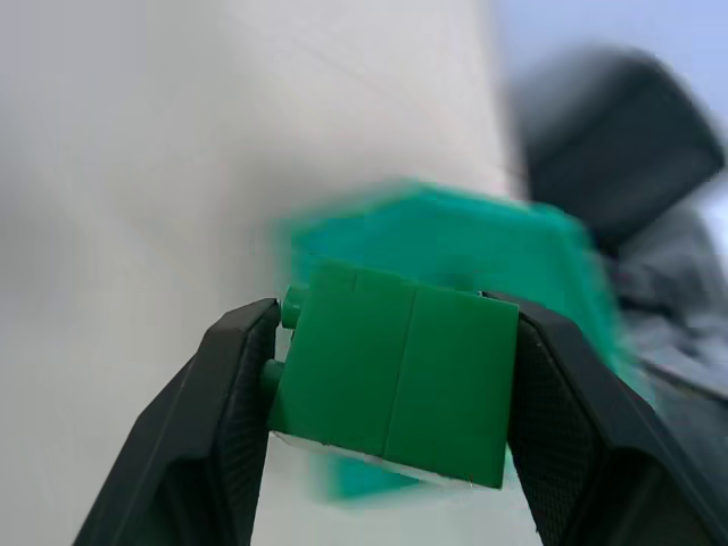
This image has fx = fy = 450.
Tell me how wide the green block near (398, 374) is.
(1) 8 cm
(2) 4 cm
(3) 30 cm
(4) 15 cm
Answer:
(2)
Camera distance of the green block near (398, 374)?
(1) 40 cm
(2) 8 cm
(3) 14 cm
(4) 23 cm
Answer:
(2)
